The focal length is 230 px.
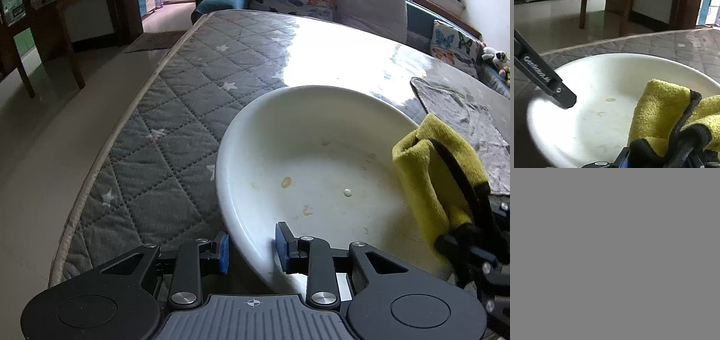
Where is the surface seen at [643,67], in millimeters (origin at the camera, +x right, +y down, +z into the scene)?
(36, -22, 312)

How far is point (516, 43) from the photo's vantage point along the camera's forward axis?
0.515 feet

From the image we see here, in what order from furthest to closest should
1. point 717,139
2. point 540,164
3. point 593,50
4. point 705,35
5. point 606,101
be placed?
point 705,35, point 593,50, point 606,101, point 540,164, point 717,139

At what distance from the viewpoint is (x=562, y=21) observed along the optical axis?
2932 millimetres

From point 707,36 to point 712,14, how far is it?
2.975m

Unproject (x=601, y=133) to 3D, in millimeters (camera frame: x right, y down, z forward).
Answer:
(-18, 53, 244)

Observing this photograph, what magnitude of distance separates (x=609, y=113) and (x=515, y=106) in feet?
0.413

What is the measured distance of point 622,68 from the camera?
0.316 m

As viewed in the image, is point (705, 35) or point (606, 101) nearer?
point (606, 101)

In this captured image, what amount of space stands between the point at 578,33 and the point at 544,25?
1.915 feet

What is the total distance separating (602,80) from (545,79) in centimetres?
12.3

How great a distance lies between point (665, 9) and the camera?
8.376 ft

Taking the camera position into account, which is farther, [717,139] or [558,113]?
[558,113]

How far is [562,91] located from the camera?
21.4 centimetres

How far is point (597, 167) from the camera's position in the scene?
8.7 cm

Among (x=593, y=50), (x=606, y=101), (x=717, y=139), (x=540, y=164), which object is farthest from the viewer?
(x=593, y=50)

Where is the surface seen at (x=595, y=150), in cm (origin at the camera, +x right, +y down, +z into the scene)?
(-2.3, 6.5, 22.5)

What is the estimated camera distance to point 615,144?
0.763 feet

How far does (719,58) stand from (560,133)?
39.4 centimetres

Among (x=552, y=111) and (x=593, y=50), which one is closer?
(x=552, y=111)

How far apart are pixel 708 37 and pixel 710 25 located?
3078 millimetres

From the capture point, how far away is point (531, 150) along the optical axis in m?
0.225

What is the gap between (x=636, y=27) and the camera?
2842 millimetres
